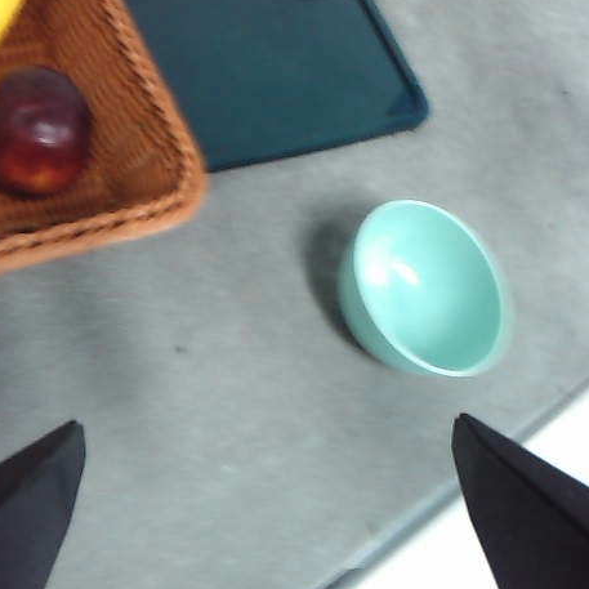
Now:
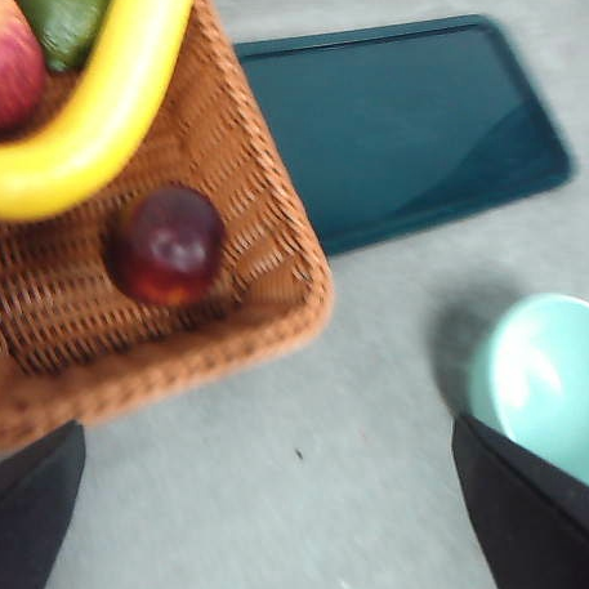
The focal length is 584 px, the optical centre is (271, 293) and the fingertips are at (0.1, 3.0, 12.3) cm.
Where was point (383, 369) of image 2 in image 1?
[260, 275]
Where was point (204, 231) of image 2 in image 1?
[71, 110]
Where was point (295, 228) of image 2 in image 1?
[165, 118]
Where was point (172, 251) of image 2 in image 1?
[37, 126]
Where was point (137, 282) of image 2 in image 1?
out of view
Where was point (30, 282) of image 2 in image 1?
out of view
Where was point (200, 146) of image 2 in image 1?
[66, 50]
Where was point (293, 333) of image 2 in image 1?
[164, 212]
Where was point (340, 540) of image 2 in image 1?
[223, 428]
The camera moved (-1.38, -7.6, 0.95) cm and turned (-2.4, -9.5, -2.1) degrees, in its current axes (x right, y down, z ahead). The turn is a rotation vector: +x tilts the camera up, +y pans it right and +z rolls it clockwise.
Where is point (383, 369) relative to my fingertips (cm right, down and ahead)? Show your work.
Same point in image 1: (260, 275)
Lens distortion: small
With the camera's turn undone = (260, 275) rotated by (2.4, 9.5, 2.1) degrees = (359, 251)
Disparity in y = 251 - 369 = -118 px
Pixels from centre = 251 - 293 = -42 px
Depth = (focal length * move down - pixels from centre * move ahead) / disparity = (584 * (-7.6) - (-42) * 0.95) / (-118) = (-4438.4 - (-39.9)) / (-118) = -4398.5 / (-118) = 37.3 cm
Right of the camera = (x - centre x) * depth / focal length = (383 - 271) * 37.3 / 584 = 7.2 cm
Down from the camera = (y - centre y) * depth / focal length = (369 - 293) * 37.3 / 584 = 4.9 cm
From the fingertips = (right, down, depth) - fingertips = (7.2, 4.9, 37.3) - (0.1, 3.0, 12.3) = (7.1, 1.9, 25.0) cm
Between the fingers? no
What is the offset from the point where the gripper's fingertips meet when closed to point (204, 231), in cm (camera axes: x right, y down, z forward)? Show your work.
Same point in image 1: (71, 110)
Lens distortion: small
With the camera's turn undone = (71, 110) rotated by (2.4, 9.5, 2.1) degrees = (179, 85)
Disparity in y = 85 - 231 = -146 px
Pixels from centre = 85 - 293 = -208 px
Depth = (focal length * move down - pixels from centre * move ahead) / disparity = (584 * (-7.6) - (-208) * 0.95) / (-146) = (-4438.4 - (-197.6)) / (-146) = -4240.8 / (-146) = 29.0 cm
Right of the camera = (x - centre x) * depth / focal length = (204 - 271) * 29.0 / 584 = -3.3 cm
Down from the camera = (y - centre y) * depth / focal length = (231 - 293) * 29.0 / 584 = -3.1 cm
From the fingertips = (right, down, depth) - fingertips = (-3.3, -3.1, 29.0) - (0.1, 3.0, 12.3) = (-3.4, -6.1, 16.7) cm
Between the fingers? no
